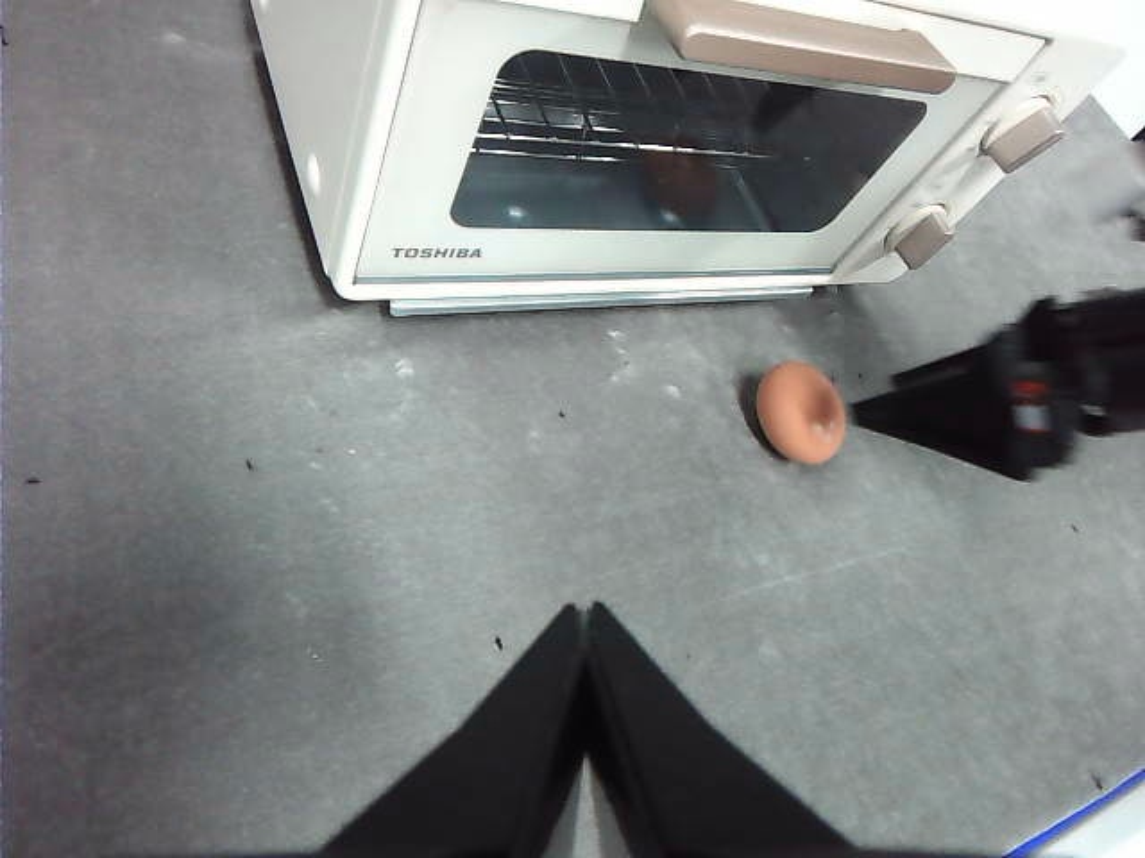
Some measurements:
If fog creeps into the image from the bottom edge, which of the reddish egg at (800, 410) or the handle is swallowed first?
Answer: The reddish egg.
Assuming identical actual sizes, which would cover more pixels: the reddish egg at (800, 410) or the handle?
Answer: The handle.
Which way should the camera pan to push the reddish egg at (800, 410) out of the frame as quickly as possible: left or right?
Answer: Left.
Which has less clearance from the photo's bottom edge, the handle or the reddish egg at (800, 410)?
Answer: The reddish egg.
